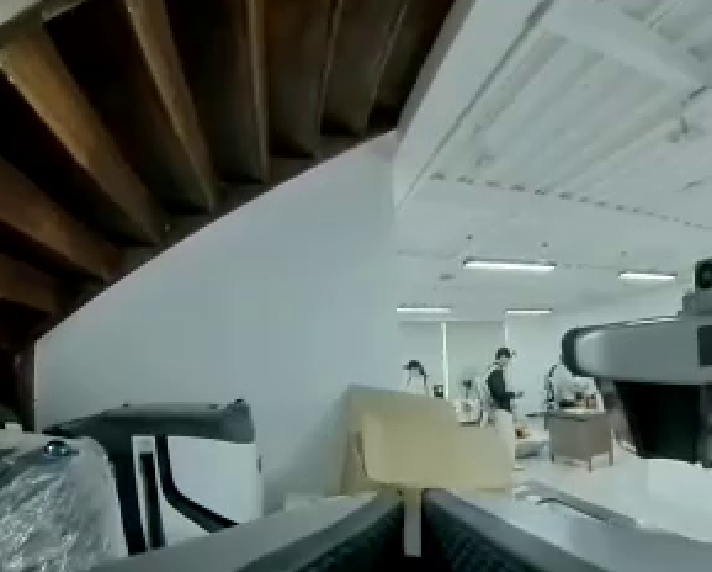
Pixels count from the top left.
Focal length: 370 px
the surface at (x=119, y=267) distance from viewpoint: 5.1 ft
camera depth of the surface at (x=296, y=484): 5.2 ft
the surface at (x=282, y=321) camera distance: 5.7 ft
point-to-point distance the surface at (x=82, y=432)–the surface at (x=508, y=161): 8.9 ft
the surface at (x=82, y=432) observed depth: 3.3 ft
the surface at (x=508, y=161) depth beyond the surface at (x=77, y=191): 4.4 ft
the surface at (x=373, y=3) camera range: 3.6 ft
